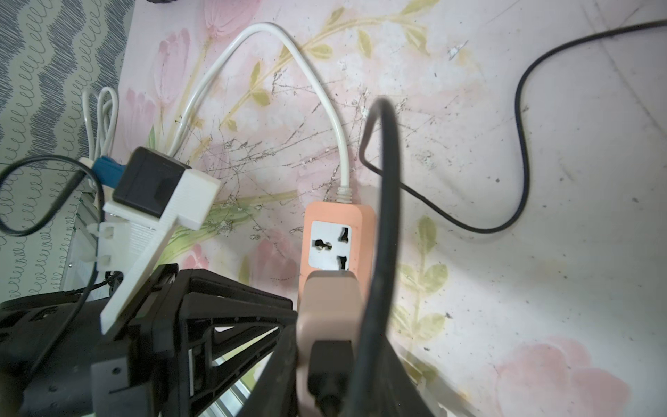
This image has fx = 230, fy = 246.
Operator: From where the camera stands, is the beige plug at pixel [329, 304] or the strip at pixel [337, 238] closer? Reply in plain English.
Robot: It's the beige plug.
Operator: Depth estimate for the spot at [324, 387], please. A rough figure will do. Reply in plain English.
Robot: It's roughly 7cm from the lens.
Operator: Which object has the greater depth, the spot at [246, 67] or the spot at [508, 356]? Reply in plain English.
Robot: The spot at [246, 67] is more distant.
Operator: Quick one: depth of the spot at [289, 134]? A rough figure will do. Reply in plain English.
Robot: 23cm, roughly.
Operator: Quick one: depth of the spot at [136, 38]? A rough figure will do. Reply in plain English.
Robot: About 38cm from the camera.
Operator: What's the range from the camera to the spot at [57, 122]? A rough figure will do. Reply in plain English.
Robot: Its depth is about 40cm.
